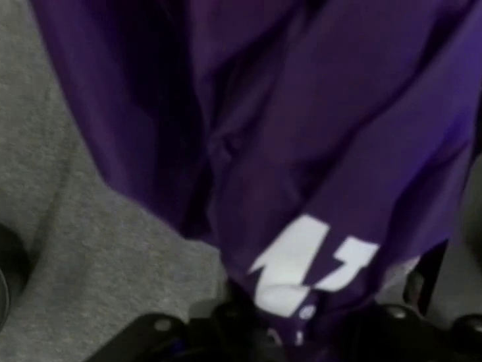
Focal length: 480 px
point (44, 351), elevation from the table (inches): 0.0
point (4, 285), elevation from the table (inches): 2.4
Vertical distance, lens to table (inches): 12.8
